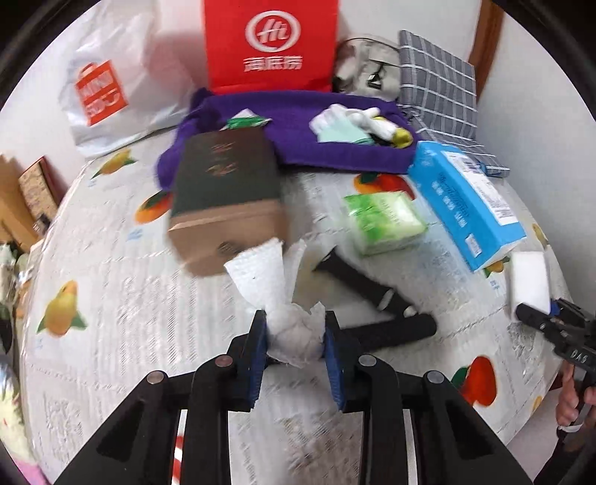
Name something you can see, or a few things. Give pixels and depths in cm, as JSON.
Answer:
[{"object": "counter", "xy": [123, 320], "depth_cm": 14.6}, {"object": "crumpled white tissue", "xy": [282, 305], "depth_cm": 11.9}]

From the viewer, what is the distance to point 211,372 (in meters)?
0.069

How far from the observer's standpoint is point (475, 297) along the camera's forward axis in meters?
0.176

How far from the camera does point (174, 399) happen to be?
0.062 metres

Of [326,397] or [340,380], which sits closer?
[340,380]

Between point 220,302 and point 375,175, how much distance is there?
0.747ft

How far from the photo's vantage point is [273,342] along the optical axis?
112mm

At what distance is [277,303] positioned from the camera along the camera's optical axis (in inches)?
4.74

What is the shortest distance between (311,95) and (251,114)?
0.120 metres

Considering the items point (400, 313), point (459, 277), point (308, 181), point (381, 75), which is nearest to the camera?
point (400, 313)

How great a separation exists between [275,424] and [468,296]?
0.204m

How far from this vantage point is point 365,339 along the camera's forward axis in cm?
14.5

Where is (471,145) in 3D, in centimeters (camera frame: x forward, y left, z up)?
(35.6, -40.1, 25.7)

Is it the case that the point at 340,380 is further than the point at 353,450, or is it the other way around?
the point at 353,450

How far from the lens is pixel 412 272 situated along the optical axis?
0.620 ft

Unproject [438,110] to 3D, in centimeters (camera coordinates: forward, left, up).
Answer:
(32.8, -29.9, 30.6)

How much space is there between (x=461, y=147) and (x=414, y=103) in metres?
0.135

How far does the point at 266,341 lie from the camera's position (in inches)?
4.38
